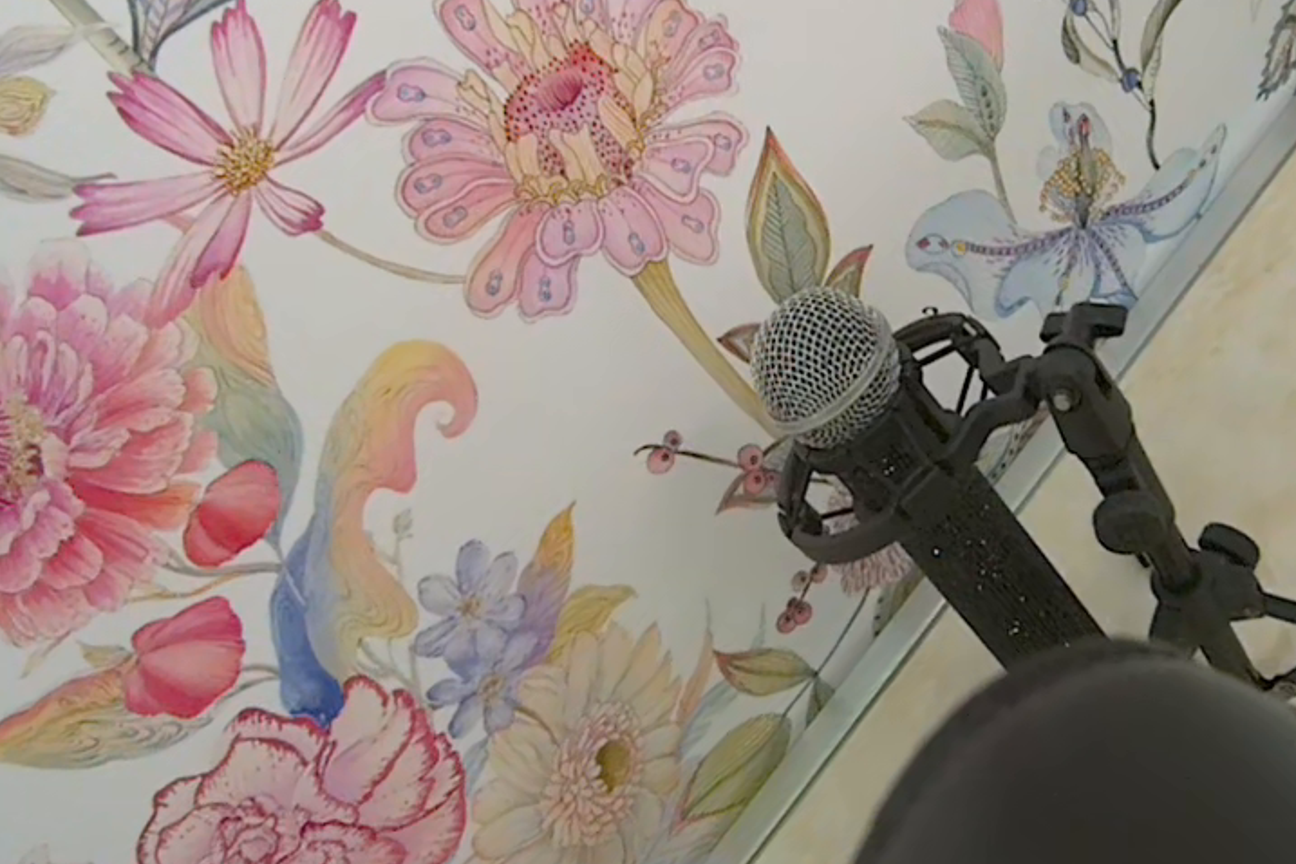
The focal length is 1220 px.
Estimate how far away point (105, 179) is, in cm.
39.6
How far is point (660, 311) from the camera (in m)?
0.52
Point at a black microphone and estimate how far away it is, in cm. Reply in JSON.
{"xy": [845, 391], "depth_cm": 39.5}
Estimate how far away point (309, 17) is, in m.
0.42
